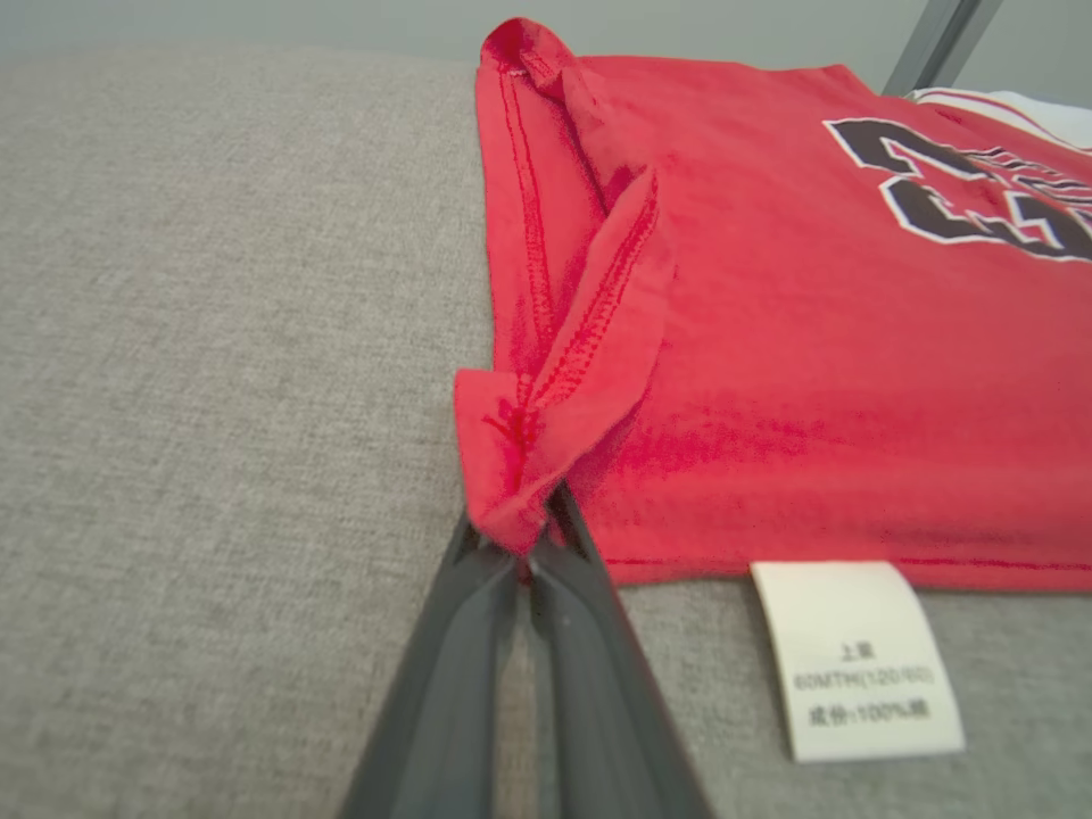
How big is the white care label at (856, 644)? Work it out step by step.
True size ≈ 3.3 cm
Edges: (838, 560), (881, 758)
Size in pixels = √((881 − 838)² + (758 − 560)²) = 203 px
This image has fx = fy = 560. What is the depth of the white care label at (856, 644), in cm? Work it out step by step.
Distance = focal length × true size ÷ size in pixels = 560 × 3.3 ÷ 203 = 9.1 cm
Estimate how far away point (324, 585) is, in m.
0.097
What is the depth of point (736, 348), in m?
0.135
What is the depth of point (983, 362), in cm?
13.7
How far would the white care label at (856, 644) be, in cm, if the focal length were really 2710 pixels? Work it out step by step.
Distance = focal length × true size ÷ size in pixels = 2710 × 3.3 ÷ 203 = 44.1 cm
